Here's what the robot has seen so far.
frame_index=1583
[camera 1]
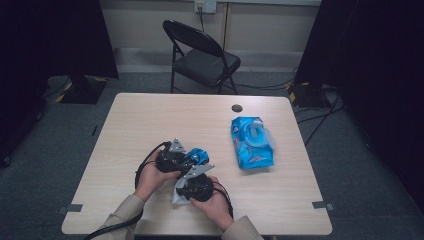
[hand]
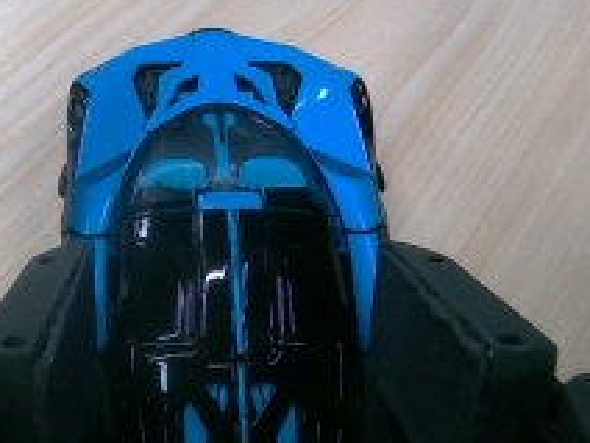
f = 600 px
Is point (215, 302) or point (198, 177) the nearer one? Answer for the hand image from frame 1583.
Point (215, 302)

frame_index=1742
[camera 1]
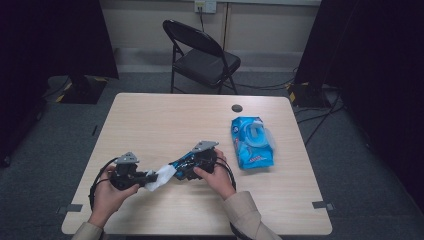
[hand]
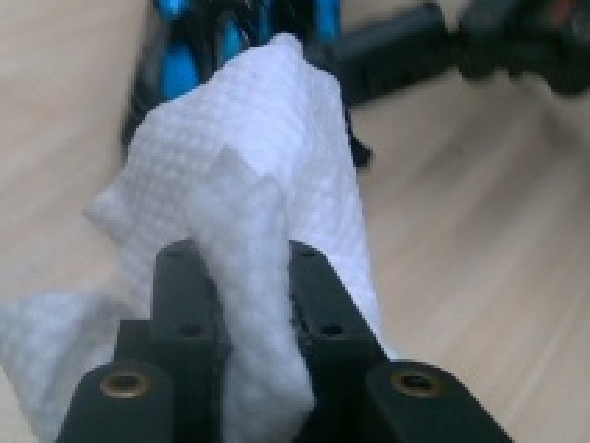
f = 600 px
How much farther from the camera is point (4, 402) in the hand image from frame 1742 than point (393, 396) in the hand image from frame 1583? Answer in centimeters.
3.9cm

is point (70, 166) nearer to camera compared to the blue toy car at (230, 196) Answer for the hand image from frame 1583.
No

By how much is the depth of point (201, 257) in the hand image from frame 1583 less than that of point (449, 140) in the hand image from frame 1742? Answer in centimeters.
15.5cm

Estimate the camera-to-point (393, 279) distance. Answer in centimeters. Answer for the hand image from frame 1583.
8.9cm

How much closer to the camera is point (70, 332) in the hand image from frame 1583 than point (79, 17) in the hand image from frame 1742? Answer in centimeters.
12.9cm

